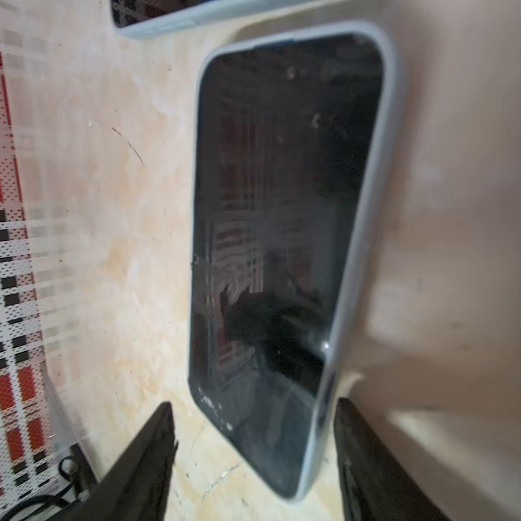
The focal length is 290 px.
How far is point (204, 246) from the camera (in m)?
0.122
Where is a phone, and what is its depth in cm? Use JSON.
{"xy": [299, 98], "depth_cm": 8.1}
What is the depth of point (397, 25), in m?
0.071
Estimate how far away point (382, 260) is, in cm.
8.3
